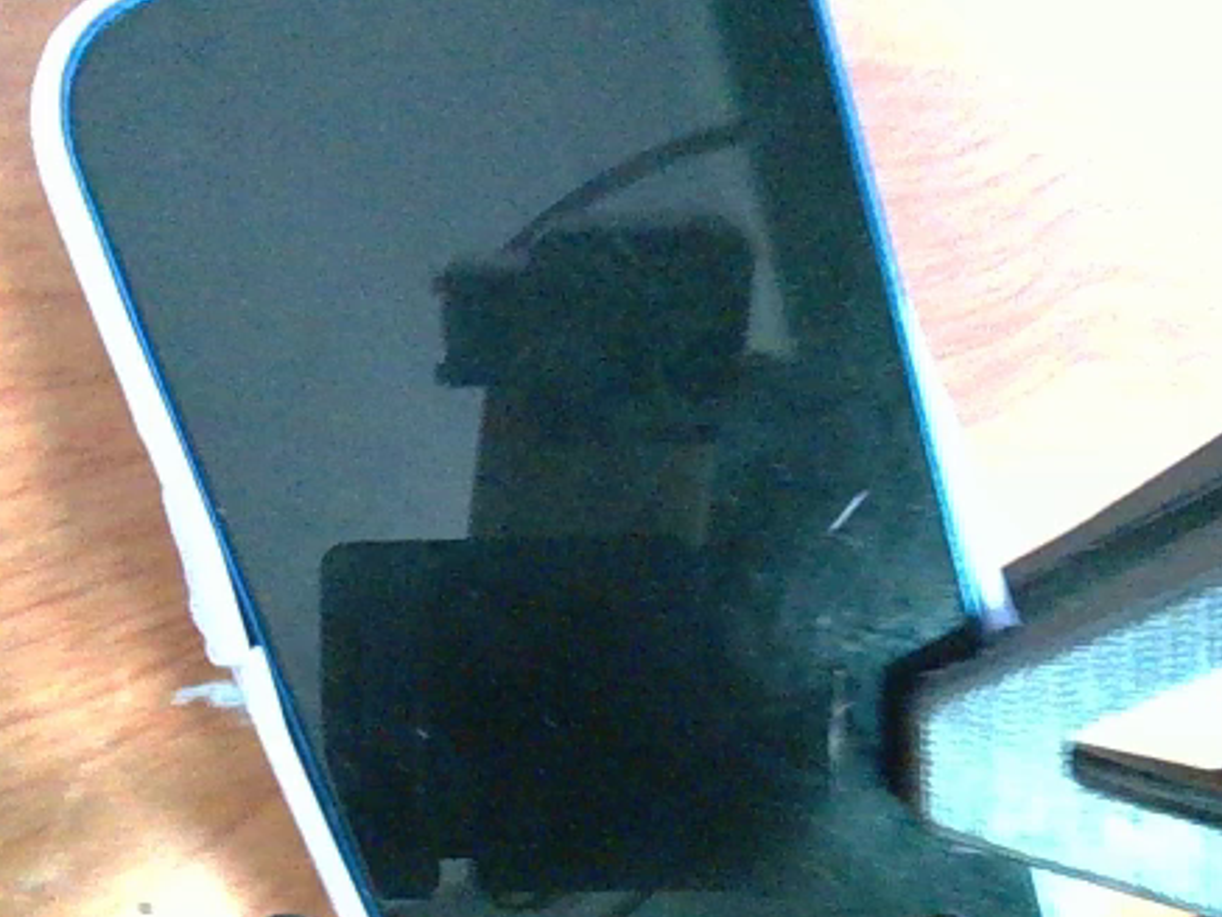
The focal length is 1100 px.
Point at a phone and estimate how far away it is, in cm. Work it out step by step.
Position in the image: (473, 230)
Edge pixels: (245, 685), (948, 471)
Size in pixels = √((948 - 245)² + (685 - 471)²) = 735 px
Physical size ≈ 7.1 cm
Distance = focal length × physical size / size in pixels = 1100 × 7.1 / 735 = 10.6 cm
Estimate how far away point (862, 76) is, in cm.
22.3
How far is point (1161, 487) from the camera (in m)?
0.127
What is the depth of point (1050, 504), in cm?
26.7
